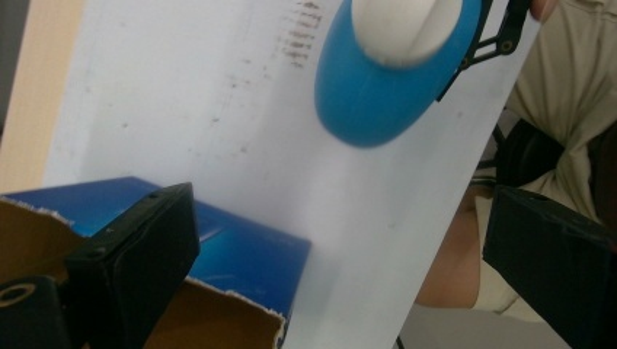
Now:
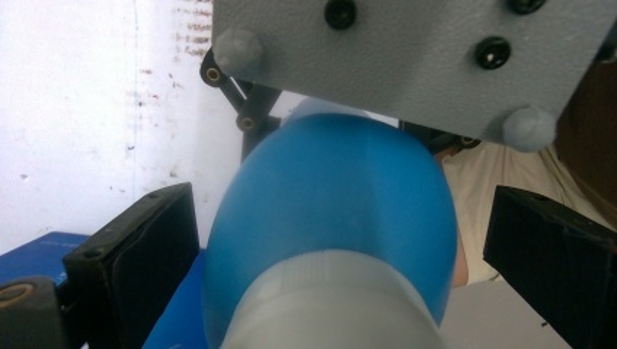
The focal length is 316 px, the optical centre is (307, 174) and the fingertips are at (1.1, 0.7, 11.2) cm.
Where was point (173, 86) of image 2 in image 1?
[265, 77]
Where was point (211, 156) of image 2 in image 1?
[280, 141]
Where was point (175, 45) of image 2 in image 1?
[275, 45]
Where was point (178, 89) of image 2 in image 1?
[267, 80]
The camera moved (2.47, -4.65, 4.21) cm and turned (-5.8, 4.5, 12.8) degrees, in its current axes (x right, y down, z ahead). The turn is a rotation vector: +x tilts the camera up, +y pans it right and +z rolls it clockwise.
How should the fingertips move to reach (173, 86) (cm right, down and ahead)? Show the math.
Match in image 1: (265, 77)
Lens distortion: small
Corrected for the turn = (265, 77) rotated by (5.8, -4.5, -12.8) degrees = (212, 54)
Shift in x = 212 - 173 = 39 px
Pixels from centre = 212 - 307 = -95 px
Depth = (focal length · move right - pixels from centre · move ahead) / shift = (316 · 2.47 - (-95) · 4.21) / 39 = (780.52 - (-399.95)) / 39 = 1180.47 / 39 = 30.3 cm
Right of the camera = (x - centre x) · depth / focal length = (173 - 307) · 30.3 / 316 = -12.8 cm
Down from the camera = (y - centre y) · depth / focal length = (86 - 174) · 30.3 / 316 = -8.4 cm
From the fingertips = (right, down, depth) - fingertips = (-12.8, -8.4, 30.3) - (1.1, 0.7, 11.2) = (-13.9, -9.1, 19.1) cm
Between the fingers? no
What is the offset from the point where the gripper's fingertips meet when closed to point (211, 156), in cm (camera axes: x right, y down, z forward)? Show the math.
Match in image 1: (280, 141)
Lens distortion: small
Corrected for the turn = (280, 141) rotated by (5.8, -4.5, -12.8) degrees = (244, 118)
Shift in y = 118 - 156 = -38 px
Pixels from centre = 118 - 174 = -56 px
Depth = (focal length · move down - pixels from centre · move ahead) / shift = (316 · (-4.65) - (-56) · 4.21) / (-38) = (-1469.4 - (-235.76)) / (-38) = -1233.64 / (-38) = 32.5 cm
Right of the camera = (x - centre x) · depth / focal length = (211 - 307) · 32.5 / 316 = -9.9 cm
Down from the camera = (y - centre y) · depth / focal length = (156 - 174) · 32.5 / 316 = -1.9 cm
From the fingertips = (right, down, depth) - fingertips = (-9.9, -1.9, 32.5) - (1.1, 0.7, 11.2) = (-11.0, -2.6, 21.3) cm
Between the fingers? no
